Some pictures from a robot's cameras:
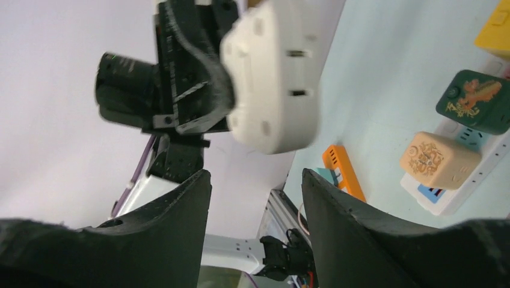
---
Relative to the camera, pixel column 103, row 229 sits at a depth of 6 centimeters.
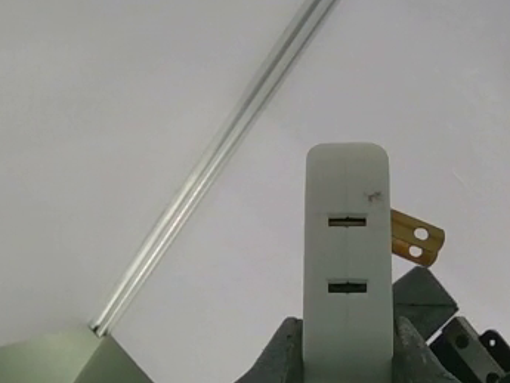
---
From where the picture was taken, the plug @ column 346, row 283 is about 12 centimeters away.
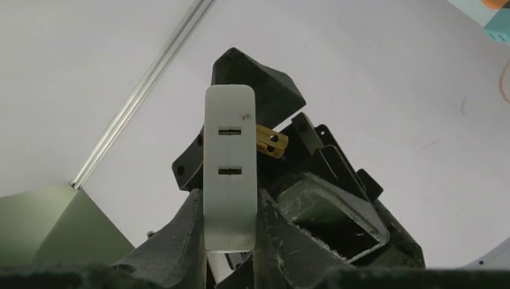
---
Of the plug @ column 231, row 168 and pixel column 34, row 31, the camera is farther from pixel column 34, row 31.
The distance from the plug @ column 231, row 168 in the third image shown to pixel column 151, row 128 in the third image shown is 95 centimeters.
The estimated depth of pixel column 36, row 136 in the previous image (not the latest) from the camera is 80 centimeters.
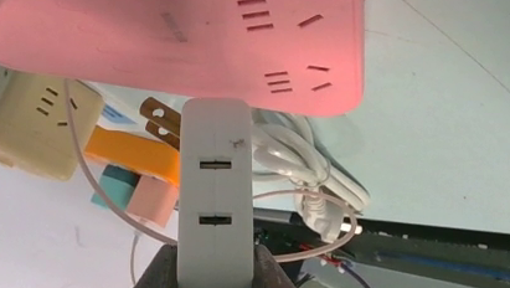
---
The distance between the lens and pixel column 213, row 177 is 12 centimeters.
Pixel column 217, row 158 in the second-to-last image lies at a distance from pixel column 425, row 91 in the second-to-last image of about 80 centimeters.
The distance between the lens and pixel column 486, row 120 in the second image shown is 86 centimeters.
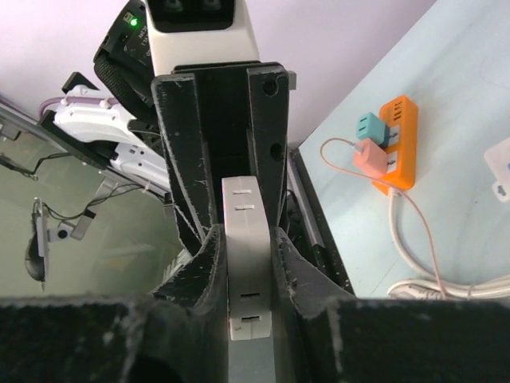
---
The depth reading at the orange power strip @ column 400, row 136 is 49 centimeters.
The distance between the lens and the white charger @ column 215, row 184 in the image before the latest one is 12 centimeters.
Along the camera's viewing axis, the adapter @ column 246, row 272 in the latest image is 12 centimeters out.
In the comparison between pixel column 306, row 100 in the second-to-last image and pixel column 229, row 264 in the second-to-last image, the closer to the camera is pixel column 229, row 264 in the second-to-last image.
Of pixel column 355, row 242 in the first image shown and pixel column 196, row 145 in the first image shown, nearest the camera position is pixel column 355, row 242 in the first image shown.
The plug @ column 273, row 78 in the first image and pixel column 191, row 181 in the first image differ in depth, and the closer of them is the plug @ column 273, row 78 in the first image.
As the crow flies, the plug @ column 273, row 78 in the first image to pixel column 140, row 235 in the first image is 6 centimeters.
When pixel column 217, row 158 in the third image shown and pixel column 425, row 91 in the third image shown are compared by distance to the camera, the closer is pixel column 217, row 158 in the third image shown.
